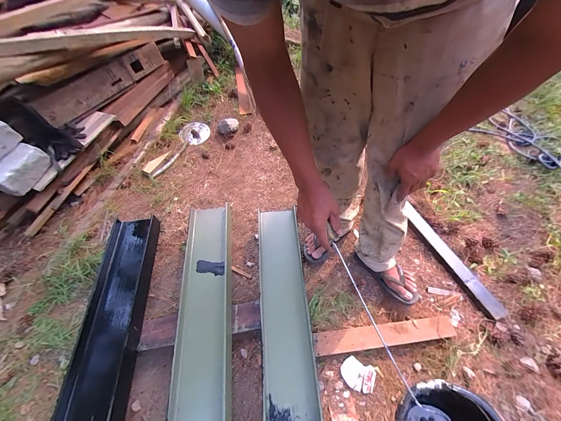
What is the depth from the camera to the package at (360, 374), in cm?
71.8
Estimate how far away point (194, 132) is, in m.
1.411
